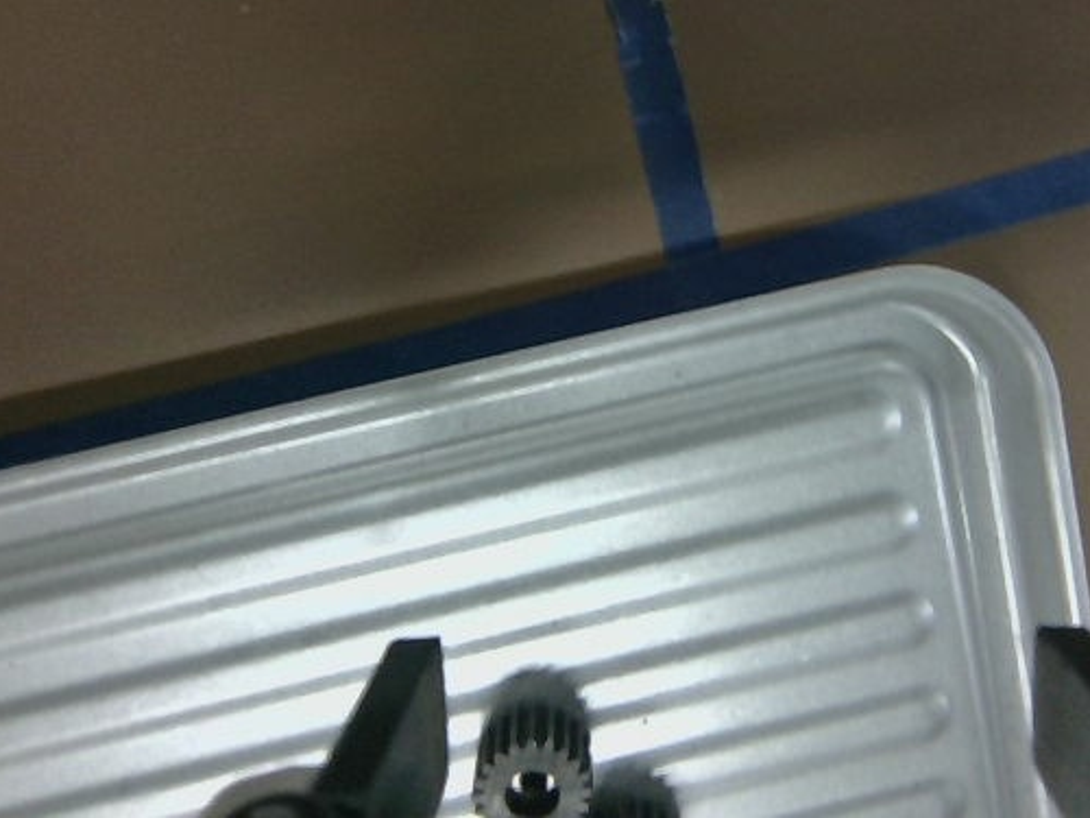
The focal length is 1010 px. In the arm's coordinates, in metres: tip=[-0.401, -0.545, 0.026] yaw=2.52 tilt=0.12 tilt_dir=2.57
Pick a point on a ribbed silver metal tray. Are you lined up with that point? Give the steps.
Ribbed silver metal tray: at (777, 518)
Spot straight below the gripper: (705, 591)
Offset right in the image: about 0.014 m
Offset up in the image: about 0.014 m
Image right, in the arm's axes = (cos(yaw), sin(yaw)) = (cos(2.52), sin(2.52)) = (-0.813, 0.582)
Image up, in the arm's axes = (-sin(yaw), cos(yaw)) = (-0.582, -0.813)
Move = offset right * image right + offset up * image up = 0.014 * (-0.813, 0.582) + 0.014 * (-0.582, -0.813) = (-0.020, -0.003) m
New position = tip + move = (-0.401, -0.545) + (-0.020, -0.003) = (-0.421, -0.548) m
Distance to move = sqrt((-0.020)^2 + (-0.003)^2) = 0.02022 m
Lined up (within 0.02 m)? 0.02022 >= 0.02, so no
